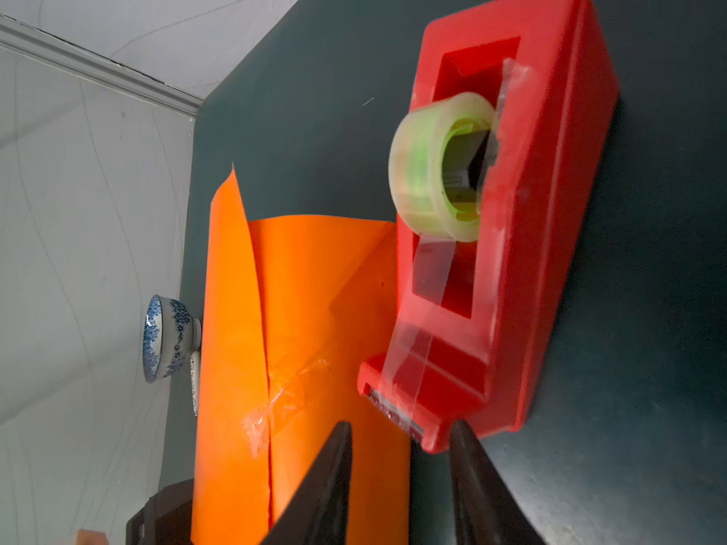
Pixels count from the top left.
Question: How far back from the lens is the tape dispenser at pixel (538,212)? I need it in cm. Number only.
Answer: 9.6

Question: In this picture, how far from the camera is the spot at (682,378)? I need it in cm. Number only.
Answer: 9.9

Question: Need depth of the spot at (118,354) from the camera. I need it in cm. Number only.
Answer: 60.4

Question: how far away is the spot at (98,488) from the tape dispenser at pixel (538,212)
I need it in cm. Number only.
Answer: 79.8

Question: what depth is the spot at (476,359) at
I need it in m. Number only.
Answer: 0.110

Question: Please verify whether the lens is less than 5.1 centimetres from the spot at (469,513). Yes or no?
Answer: No

